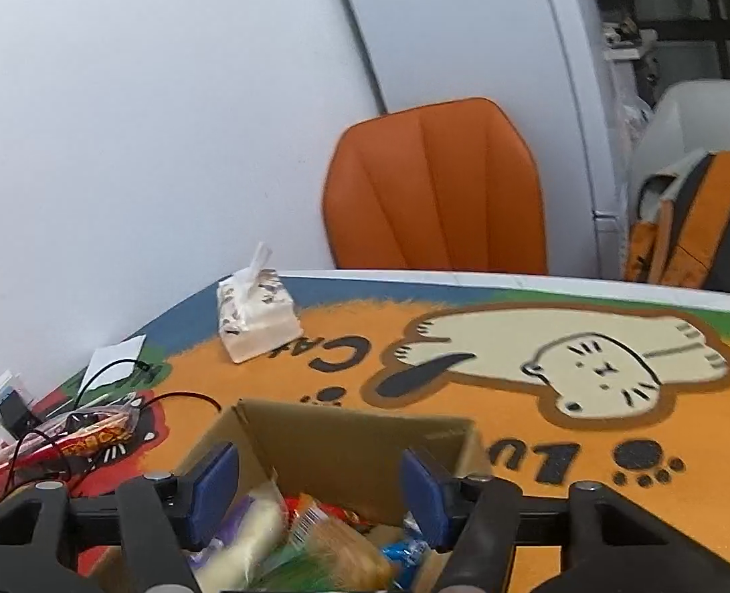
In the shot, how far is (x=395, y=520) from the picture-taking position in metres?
0.29

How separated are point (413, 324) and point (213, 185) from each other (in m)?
0.53

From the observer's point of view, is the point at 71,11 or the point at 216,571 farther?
the point at 71,11

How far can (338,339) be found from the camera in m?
0.55

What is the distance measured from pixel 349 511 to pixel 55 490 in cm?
24.5

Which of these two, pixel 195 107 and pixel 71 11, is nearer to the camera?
pixel 71 11

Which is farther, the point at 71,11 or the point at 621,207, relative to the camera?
the point at 621,207

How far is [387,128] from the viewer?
1.10m

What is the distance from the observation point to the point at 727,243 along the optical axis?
23.06 inches

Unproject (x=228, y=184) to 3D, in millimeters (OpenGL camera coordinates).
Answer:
(-253, 214, -904)

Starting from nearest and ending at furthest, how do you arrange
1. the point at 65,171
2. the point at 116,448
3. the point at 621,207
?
the point at 116,448, the point at 65,171, the point at 621,207

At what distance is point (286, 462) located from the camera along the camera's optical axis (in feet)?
0.96

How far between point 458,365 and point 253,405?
21.9 cm

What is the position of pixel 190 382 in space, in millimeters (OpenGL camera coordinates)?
(-203, -99, -552)

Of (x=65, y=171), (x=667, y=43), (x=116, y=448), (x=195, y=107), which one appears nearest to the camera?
(x=116, y=448)

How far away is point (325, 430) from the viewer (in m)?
0.27

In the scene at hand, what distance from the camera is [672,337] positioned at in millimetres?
390

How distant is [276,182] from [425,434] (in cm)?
83.0

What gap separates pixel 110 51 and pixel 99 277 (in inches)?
15.33

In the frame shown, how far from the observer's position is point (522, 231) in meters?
1.00

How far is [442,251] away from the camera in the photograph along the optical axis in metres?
1.12

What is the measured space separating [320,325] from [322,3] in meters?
0.87

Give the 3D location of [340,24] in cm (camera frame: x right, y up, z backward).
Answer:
(-4.5, 67.1, -110.2)
